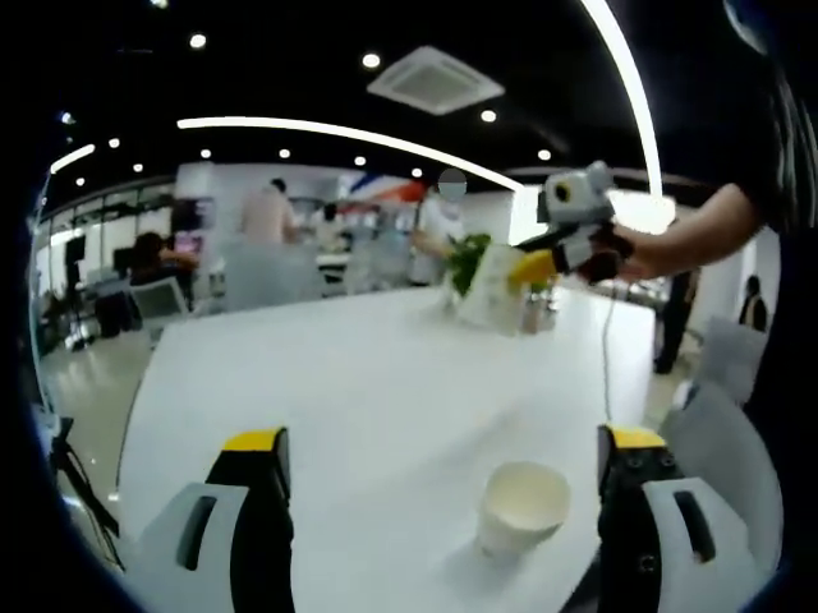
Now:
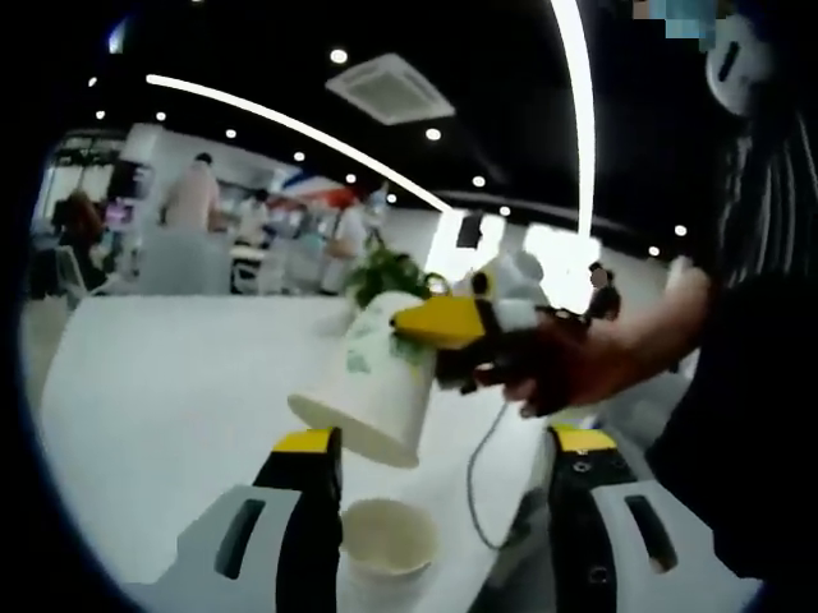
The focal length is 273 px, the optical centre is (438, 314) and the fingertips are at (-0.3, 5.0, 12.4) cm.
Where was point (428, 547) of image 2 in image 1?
[562, 506]
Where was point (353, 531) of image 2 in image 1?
[495, 490]
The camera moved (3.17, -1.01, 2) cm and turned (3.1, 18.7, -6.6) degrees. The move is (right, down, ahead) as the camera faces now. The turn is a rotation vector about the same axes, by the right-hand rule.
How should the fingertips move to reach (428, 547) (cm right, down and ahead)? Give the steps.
Match in image 1: (562, 506)
Lens distortion: too large to triangulate
Depth by eye ≈ 14.6 cm
Right of the camera ≈ -0.7 cm
Down from the camera ≈ 17.1 cm
Offset = (right, down, depth) − fingertips = (-0.7, 17.1, 14.6) − (-0.3, 5.0, 12.4) = (-0.4, 12.1, 2.2) cm
Between the fingers? no
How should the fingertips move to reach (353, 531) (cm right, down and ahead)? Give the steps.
Match in image 1: (495, 490)
Lens distortion: too large to triangulate
Depth by eye ≈ 14.4 cm
Right of the camera ≈ -6.2 cm
Down from the camera ≈ 15.8 cm
Offset = (right, down, depth) − fingertips = (-6.2, 15.8, 14.4) − (-0.3, 5.0, 12.4) = (-5.9, 10.8, 2.0) cm
Between the fingers? no
